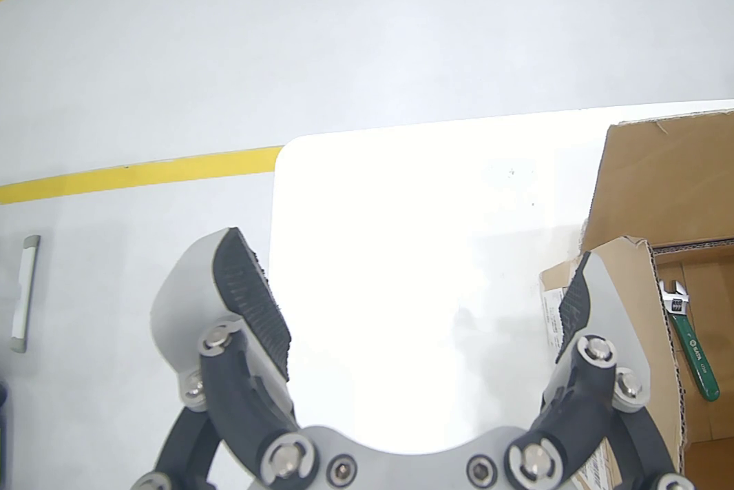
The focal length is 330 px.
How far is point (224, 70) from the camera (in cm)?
135.7
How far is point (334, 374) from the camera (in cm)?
44.9
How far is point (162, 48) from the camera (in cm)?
142.4
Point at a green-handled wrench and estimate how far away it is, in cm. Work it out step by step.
Position in the image: (677, 300)
Opposite edges: (673, 292), (709, 401)
Size in pixels = √((709 - 673)² + (401 - 292)²) = 115 px
True size ≈ 13.6 cm
Distance from the camera = focal length · true size / size in pixels = 330 · 13.6 / 115 = 39.0 cm
